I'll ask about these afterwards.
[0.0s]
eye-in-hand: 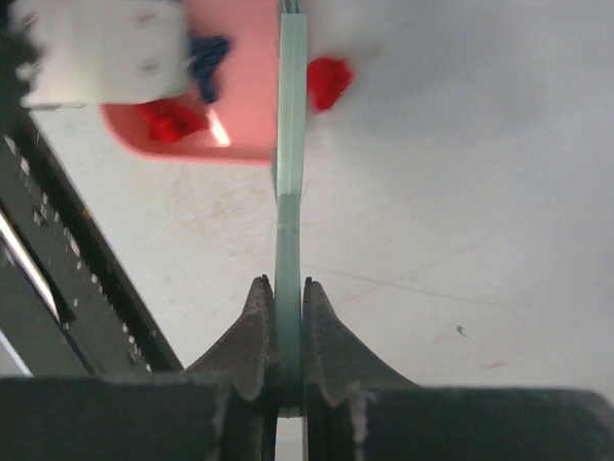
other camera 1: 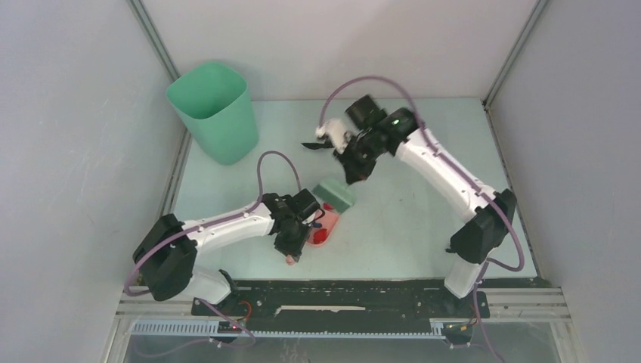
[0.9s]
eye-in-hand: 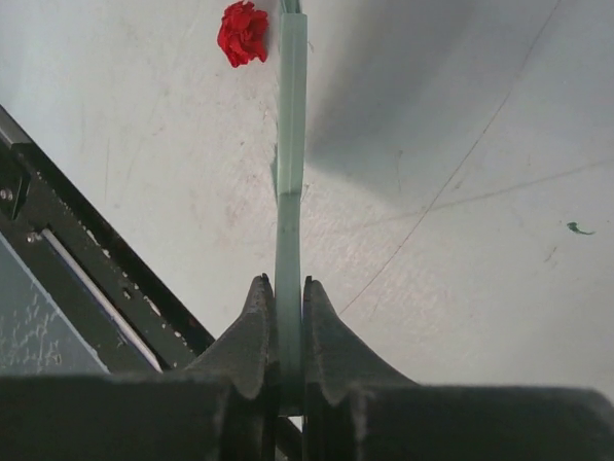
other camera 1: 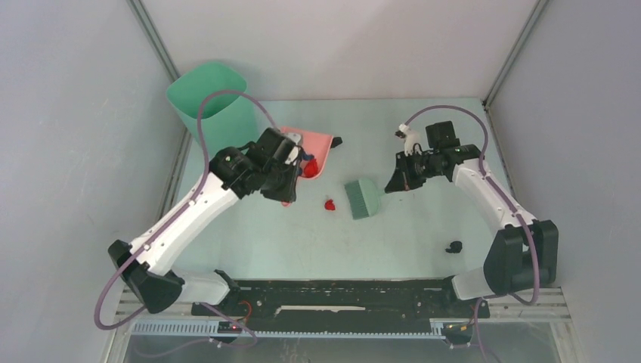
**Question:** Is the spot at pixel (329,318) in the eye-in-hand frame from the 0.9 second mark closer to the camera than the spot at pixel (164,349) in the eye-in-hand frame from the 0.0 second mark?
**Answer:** yes

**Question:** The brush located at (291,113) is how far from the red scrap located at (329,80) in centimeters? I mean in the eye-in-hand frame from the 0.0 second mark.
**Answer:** 16.9 cm

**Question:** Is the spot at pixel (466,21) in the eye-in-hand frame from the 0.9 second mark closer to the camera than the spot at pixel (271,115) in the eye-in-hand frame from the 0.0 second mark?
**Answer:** yes

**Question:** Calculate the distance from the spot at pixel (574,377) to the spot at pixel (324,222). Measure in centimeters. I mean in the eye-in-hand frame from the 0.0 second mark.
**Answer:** 26.0 cm

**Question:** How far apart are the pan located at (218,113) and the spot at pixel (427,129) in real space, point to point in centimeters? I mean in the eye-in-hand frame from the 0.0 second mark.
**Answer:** 15.8 cm

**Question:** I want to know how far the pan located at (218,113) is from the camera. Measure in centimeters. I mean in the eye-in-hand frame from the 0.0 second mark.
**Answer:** 33.9 cm

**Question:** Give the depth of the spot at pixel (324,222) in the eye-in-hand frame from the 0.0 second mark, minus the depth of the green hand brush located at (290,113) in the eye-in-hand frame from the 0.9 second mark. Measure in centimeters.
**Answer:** 20.8 cm

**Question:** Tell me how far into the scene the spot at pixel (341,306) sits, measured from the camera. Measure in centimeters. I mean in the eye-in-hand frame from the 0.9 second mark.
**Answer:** 31.2 cm

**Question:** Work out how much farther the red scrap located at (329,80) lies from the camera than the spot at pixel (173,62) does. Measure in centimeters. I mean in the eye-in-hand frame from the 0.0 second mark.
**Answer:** 11.2 cm

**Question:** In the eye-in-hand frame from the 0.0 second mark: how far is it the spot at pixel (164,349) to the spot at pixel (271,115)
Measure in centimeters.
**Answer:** 24.5 cm

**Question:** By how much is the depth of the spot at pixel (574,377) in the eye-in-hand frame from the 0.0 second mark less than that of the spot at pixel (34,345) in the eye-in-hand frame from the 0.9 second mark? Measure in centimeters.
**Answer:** 15.3 cm

